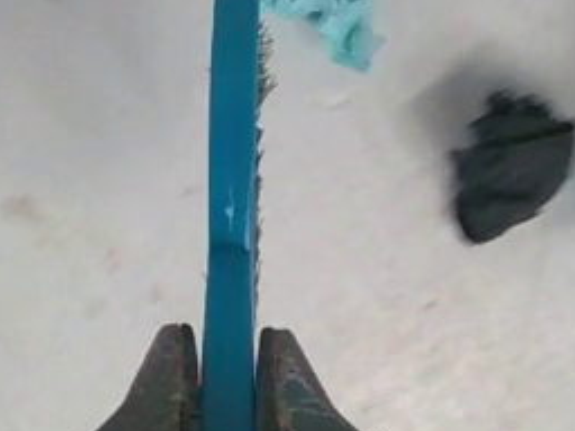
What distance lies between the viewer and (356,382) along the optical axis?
33.6cm

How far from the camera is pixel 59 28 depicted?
30.3cm

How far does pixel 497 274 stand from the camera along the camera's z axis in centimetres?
33.2

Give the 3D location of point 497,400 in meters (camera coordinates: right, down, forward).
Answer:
(0.074, 0.065, 0.342)

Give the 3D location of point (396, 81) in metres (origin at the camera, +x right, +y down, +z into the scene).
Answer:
(0.035, -0.043, 0.314)

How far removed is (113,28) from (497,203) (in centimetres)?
13.5

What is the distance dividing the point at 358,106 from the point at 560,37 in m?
0.069

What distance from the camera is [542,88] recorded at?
1.045 ft

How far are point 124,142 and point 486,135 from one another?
0.116 metres

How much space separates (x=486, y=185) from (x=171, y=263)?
0.348ft

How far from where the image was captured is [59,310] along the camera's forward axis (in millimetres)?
323

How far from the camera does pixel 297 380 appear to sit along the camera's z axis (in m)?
0.116

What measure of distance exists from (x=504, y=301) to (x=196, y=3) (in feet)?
0.473

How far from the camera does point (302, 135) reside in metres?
0.316

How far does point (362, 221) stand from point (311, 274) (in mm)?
25

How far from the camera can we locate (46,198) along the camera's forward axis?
31.4 centimetres

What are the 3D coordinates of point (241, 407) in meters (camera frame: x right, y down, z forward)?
(-0.005, 0.021, 0.105)

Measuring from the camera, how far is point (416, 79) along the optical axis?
315mm
